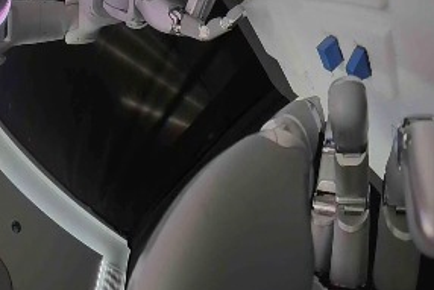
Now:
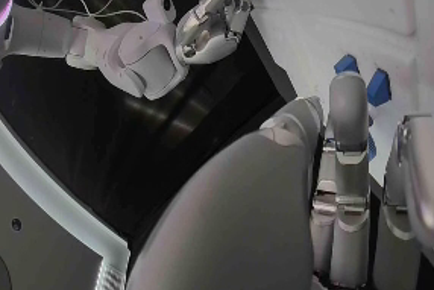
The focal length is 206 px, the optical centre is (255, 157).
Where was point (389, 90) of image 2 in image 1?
[368, 65]
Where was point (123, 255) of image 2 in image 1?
[123, 254]
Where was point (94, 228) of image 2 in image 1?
[94, 228]
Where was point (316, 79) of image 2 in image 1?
[304, 64]
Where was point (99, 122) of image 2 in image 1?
[96, 121]
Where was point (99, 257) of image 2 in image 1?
[99, 256]
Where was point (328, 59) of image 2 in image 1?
[312, 42]
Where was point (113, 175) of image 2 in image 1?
[110, 174]
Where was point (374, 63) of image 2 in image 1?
[352, 40]
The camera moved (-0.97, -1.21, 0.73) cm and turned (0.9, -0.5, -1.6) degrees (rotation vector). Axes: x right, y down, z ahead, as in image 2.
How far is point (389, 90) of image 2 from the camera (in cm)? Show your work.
Same point in image 1: (368, 65)
Lens distortion: too large to triangulate
Depth by eye ~ 13.5 cm
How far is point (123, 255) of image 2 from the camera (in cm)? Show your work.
Same point in image 1: (123, 254)
Lens distortion: too large to triangulate
Depth by eye ~ 115.9 cm
